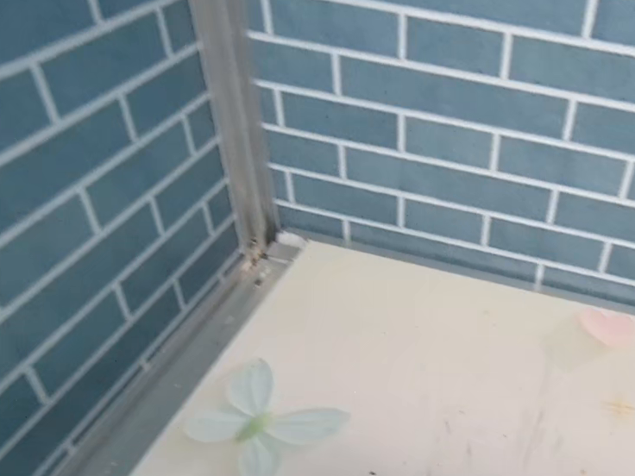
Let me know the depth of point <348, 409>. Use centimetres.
Approximately 44.9 cm.

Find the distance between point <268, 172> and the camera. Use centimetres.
Approximately 64.9 cm.

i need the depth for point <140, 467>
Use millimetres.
Approximately 437 mm.

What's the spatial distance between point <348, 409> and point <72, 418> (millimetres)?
Approximately 218 mm.

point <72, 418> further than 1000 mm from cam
Nope.

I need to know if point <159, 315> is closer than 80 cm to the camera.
Yep.

